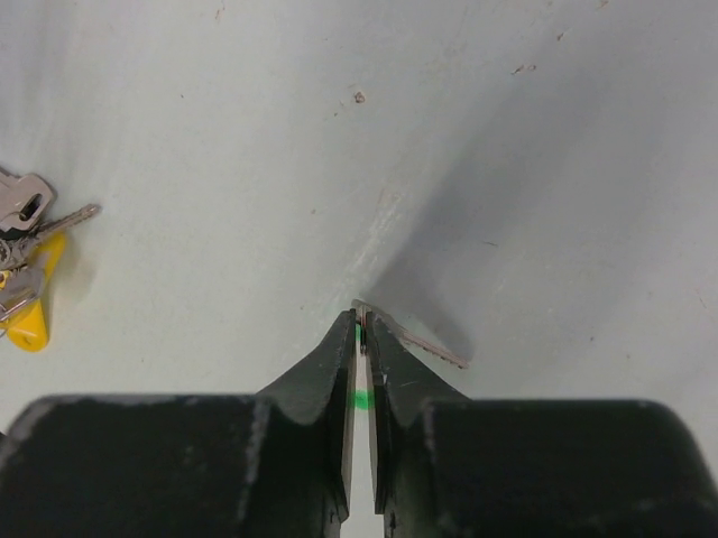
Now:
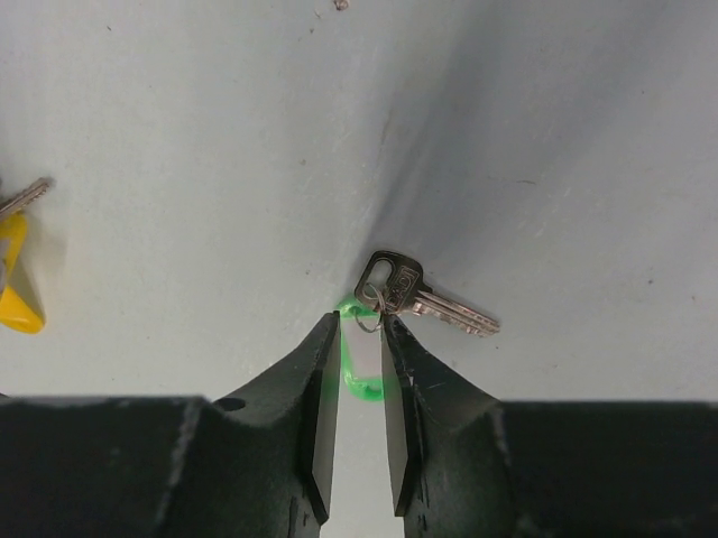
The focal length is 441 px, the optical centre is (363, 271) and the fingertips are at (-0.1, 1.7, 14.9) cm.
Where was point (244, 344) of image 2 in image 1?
[231, 372]
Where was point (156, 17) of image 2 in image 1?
[220, 92]
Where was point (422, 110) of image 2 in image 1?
[412, 180]
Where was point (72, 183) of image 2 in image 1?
[115, 211]
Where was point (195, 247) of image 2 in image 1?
[208, 276]
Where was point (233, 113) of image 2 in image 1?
[264, 168]
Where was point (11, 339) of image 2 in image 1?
[10, 354]
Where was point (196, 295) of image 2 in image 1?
[198, 321]
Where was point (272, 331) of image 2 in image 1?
[261, 361]
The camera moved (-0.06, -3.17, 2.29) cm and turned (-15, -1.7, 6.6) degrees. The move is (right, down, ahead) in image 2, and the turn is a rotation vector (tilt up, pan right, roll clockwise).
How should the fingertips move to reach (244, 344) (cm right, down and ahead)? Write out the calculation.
Same point in image 1: (231, 372)
Lens distortion: small
Corrected for the turn = (231, 372) rotated by (15, 1.7, -6.6) degrees = (254, 268)
Parallax in y = 268 - 344 = -76 px
Pixels from centre = 268 - 271 = -3 px
Depth = (focal length * move down - pixels from centre * move ahead) / parallax = (441 * (-3.17) - (-3) * 2.29) / (-76) = (-1397.97 - (-6.87)) / (-76) = -1391.1 / (-76) = 18.3 cm
Right of the camera = (x - centre x) * depth / focal length = (244 - 363) * 18.3 / 441 = -4.9 cm
Down from the camera = (y - centre y) * depth / focal length = (344 - 271) * 18.3 / 441 = 3.0 cm
From the fingertips = (right, down, depth) - fingertips = (-4.9, 3.0, 18.3) - (-0.1, 1.7, 14.9) = (-4.8, 1.3, 3.4) cm
Between the fingers? no
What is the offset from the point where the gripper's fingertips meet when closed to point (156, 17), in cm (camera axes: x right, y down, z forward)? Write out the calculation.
Same point in image 1: (220, 92)
Lens distortion: small
Corrected for the turn = (220, 92) rotated by (15, 1.7, -6.6) degrees = (184, -38)
Parallax in y = -38 - 17 = -55 px
Pixels from centre = -38 - 271 = -309 px
Depth = (focal length * move down - pixels from centre * move ahead) / parallax = (441 * (-3.17) - (-309) * 2.29) / (-55) = (-1397.97 - (-707.61)) / (-55) = -690.36 / (-55) = 12.6 cm
Right of the camera: about -6.0 cm
Down from the camera: about -7.4 cm
From the fingertips = (right, down, depth) - fingertips = (-6.0, -7.4, 12.6) - (-0.1, 1.7, 14.9) = (-5.9, -9.1, -2.3) cm
Between the fingers? no
